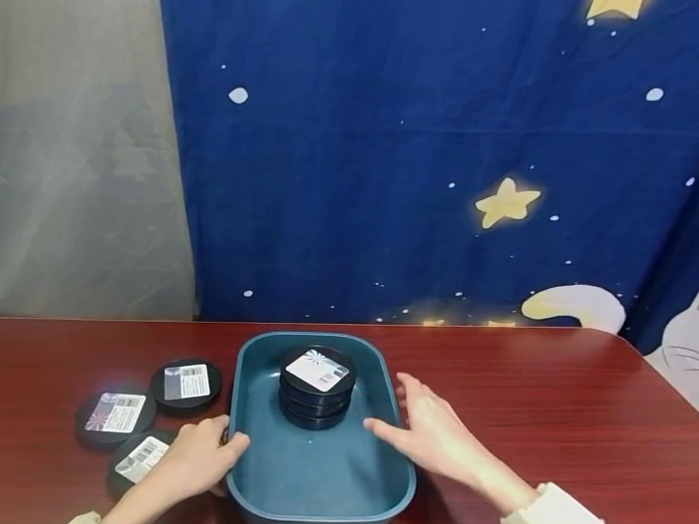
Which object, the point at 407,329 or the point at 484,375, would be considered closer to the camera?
the point at 484,375

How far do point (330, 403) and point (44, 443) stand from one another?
30.0 centimetres

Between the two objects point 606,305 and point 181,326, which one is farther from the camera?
point 606,305

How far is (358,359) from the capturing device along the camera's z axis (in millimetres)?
549

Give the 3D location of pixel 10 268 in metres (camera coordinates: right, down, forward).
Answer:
(-0.437, 0.008, 0.557)

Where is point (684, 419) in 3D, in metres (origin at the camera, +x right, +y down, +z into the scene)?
(0.386, 0.206, 0.599)

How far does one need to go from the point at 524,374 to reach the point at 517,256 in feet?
0.562

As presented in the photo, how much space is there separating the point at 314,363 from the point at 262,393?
0.084m

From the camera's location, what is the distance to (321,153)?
515 millimetres

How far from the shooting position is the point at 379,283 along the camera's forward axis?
25.16 inches

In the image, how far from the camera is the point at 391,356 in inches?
25.12

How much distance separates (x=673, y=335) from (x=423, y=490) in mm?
403

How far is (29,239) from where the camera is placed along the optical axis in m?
0.535

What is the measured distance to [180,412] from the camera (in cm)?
47.6

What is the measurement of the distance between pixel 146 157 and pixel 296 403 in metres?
0.334

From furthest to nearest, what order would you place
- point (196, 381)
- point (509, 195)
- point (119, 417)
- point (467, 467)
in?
1. point (509, 195)
2. point (196, 381)
3. point (119, 417)
4. point (467, 467)

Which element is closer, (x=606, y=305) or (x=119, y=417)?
(x=119, y=417)

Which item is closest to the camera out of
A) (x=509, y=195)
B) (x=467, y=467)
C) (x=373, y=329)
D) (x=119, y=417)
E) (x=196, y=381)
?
(x=467, y=467)

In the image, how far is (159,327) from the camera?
61.2cm

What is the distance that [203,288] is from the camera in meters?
0.598

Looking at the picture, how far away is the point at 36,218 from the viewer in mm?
522

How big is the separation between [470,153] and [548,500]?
1.256ft

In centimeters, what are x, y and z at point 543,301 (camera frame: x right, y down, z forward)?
(27.0, 6.3, 70.6)
